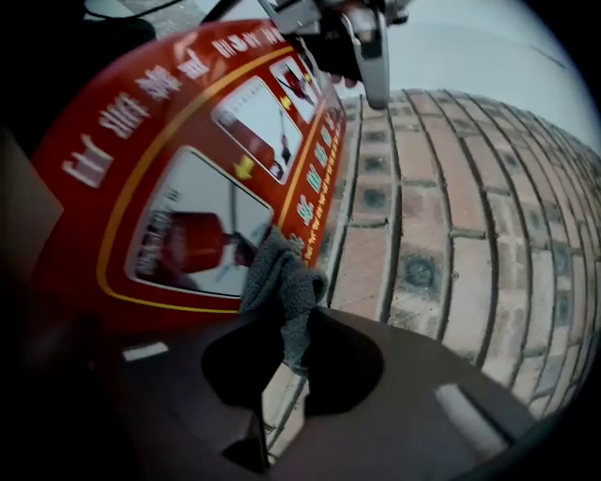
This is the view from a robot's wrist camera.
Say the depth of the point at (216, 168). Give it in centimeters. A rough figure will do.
6
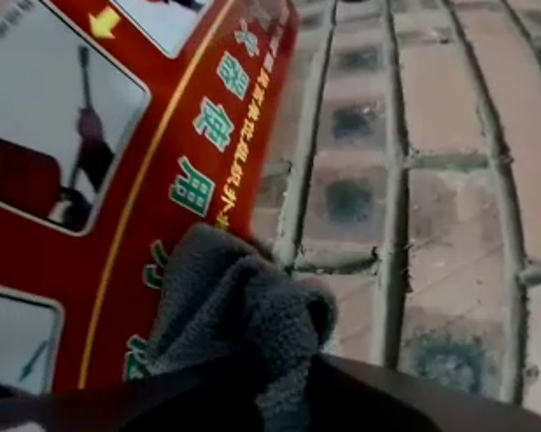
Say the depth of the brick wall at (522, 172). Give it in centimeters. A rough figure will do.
11
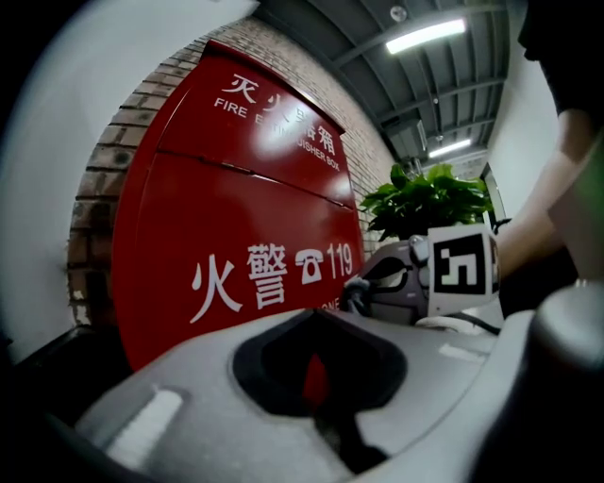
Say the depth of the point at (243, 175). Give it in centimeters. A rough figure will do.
13
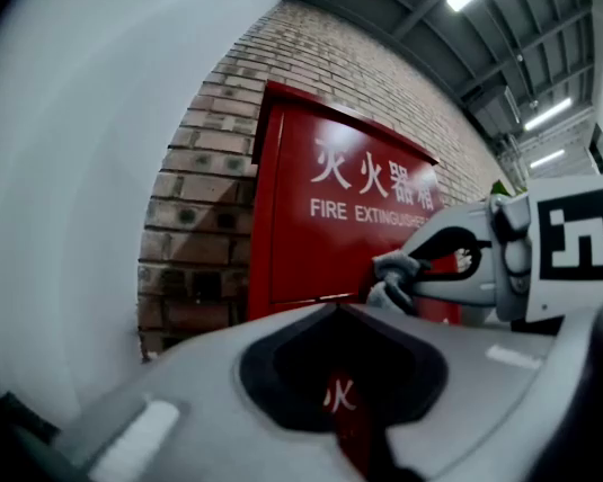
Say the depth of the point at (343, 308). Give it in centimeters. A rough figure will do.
10
